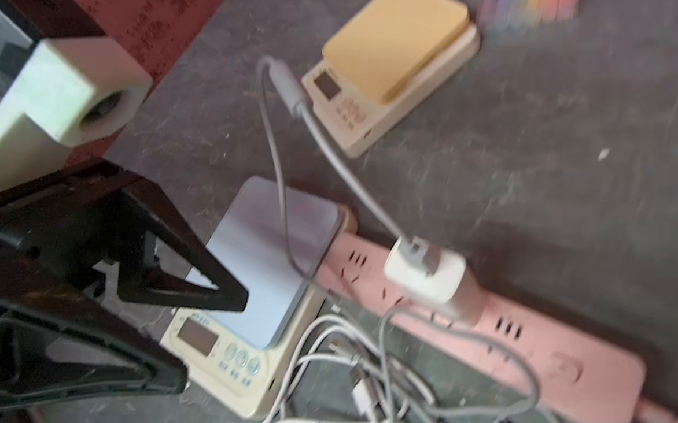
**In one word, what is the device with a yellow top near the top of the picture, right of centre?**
Scale

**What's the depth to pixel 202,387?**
By my estimate, pixel 202,387 is 36.7 cm from the camera.

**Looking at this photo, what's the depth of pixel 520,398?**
Relative to the camera, pixel 520,398 sits at a depth of 22.9 cm.

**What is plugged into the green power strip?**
The power strip is pink; a white charger is plugged in.

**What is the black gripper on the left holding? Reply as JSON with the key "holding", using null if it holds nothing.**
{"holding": null}

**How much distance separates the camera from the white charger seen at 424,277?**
The camera sees the white charger seen at 424,277 at a depth of 20.8 cm.

